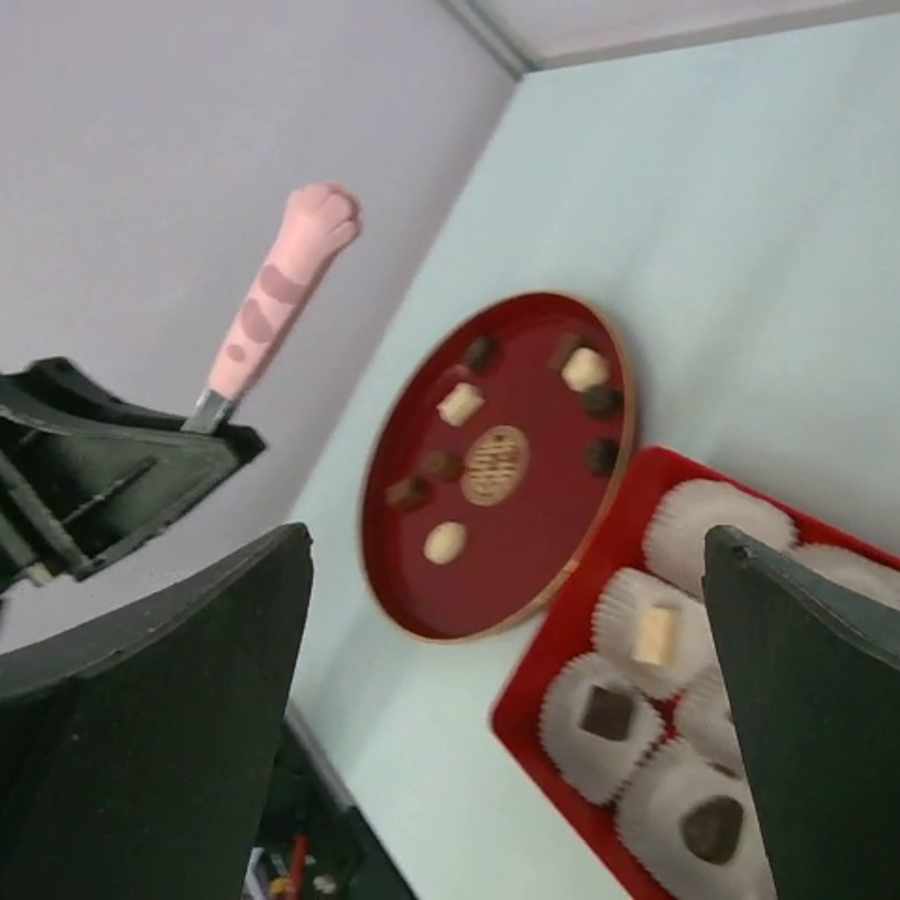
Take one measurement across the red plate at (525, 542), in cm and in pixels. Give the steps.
True size ~ 29.5 cm
Edges: (405, 626), (585, 306)
Apparent size = sqrt((585 - 405)**2 + (626 - 306)**2) = 367 px
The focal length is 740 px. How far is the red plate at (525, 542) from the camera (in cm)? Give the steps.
Distance = focal length * true size / apparent size = 740 * 29.5 / 367 = 59.5 cm
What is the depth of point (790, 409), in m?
0.443
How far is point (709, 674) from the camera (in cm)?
39.5
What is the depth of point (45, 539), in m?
0.311
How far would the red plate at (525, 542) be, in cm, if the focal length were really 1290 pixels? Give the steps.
Distance = focal length * true size / apparent size = 1290 * 29.5 / 367 = 103.7 cm
